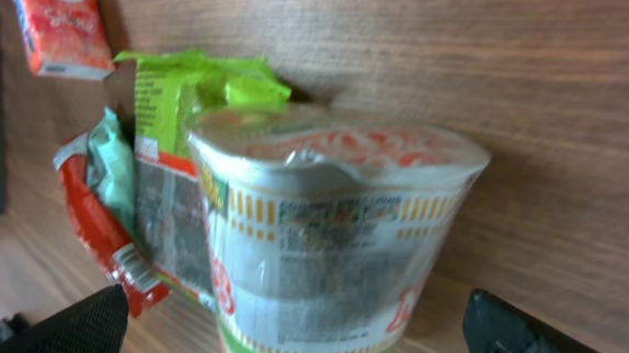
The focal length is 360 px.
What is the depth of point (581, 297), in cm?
12.3
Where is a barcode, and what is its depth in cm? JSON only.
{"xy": [137, 272], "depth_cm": 22.6}
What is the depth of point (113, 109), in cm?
28.7
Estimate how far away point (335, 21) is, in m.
0.166
